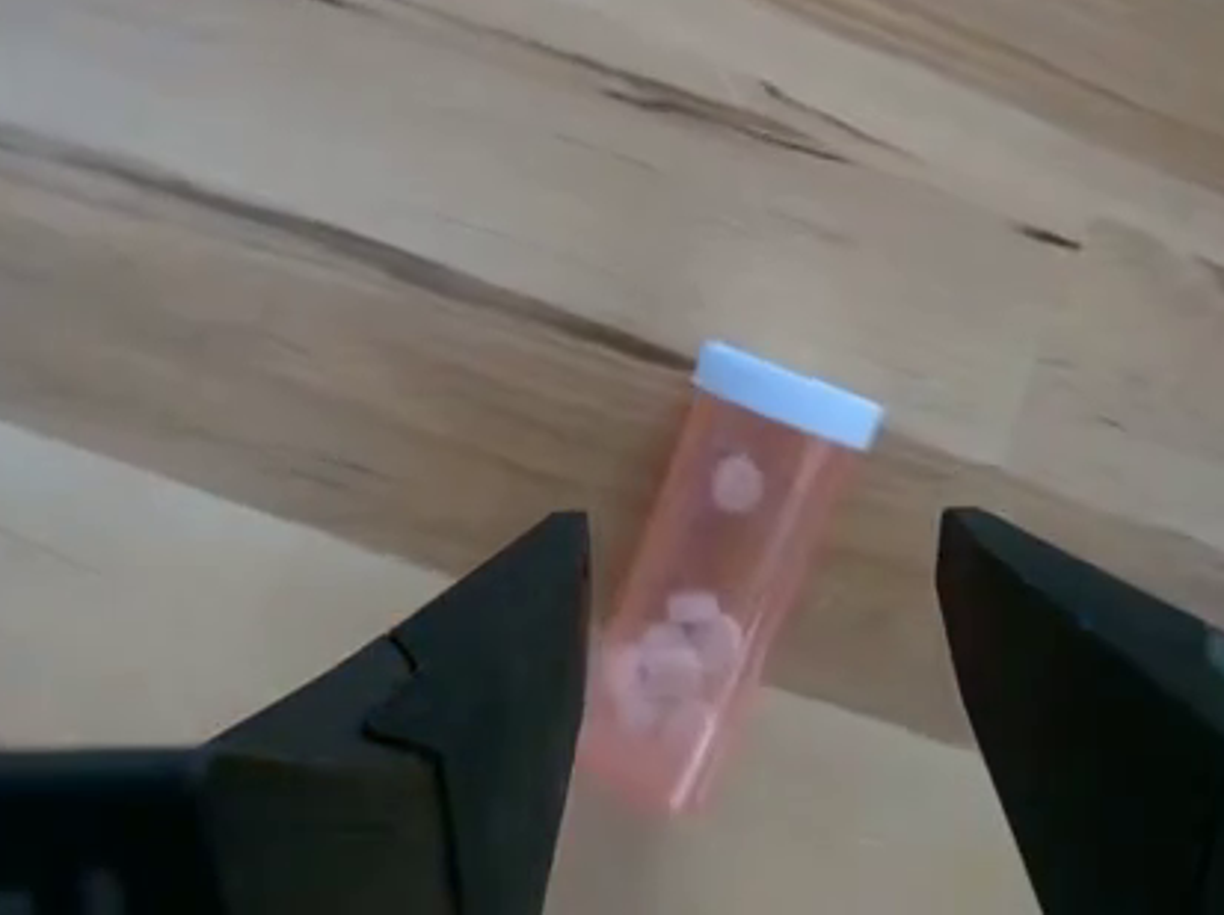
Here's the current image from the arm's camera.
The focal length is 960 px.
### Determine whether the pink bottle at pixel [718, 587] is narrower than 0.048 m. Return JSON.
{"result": true}

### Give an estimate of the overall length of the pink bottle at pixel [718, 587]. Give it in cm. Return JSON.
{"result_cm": 7.1}

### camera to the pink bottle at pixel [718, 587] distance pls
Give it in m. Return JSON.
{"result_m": 0.149}

